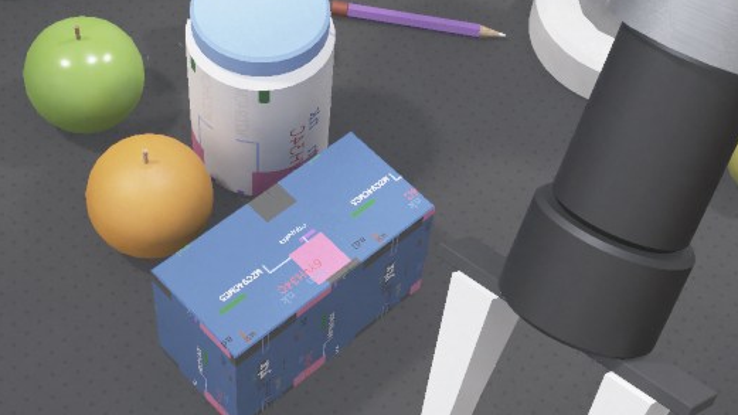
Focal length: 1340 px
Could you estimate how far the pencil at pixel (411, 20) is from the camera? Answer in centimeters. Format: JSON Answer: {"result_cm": 84.0}
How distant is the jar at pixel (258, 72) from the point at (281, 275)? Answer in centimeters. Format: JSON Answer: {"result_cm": 10.6}
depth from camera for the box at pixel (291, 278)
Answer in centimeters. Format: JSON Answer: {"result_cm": 64.4}
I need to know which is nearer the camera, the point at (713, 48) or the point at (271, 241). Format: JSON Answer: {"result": "point at (713, 48)"}
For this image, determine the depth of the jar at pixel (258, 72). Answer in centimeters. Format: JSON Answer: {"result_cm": 67.5}
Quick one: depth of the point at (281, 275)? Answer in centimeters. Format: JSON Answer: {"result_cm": 64.4}
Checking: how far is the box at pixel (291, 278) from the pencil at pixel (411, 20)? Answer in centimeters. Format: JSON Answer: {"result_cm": 25.6}
